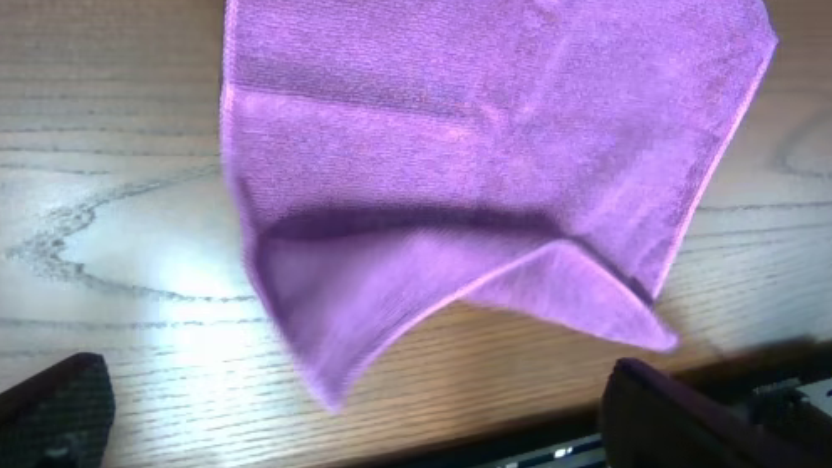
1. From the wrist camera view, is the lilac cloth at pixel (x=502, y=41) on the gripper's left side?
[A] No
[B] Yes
[A] No
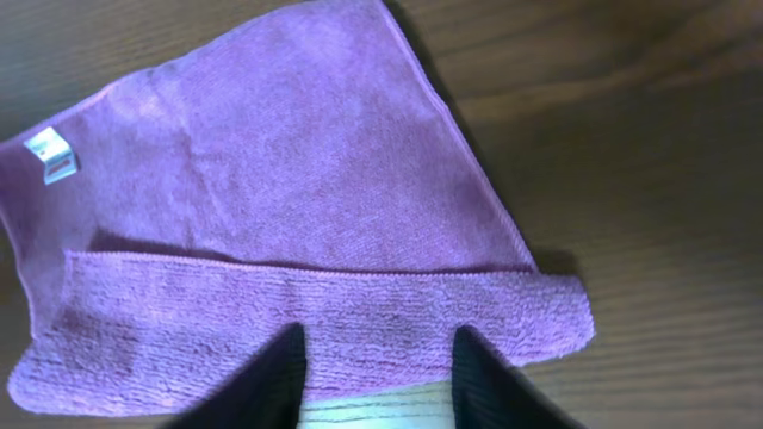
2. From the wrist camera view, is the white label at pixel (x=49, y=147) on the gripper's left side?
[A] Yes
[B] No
[A] Yes
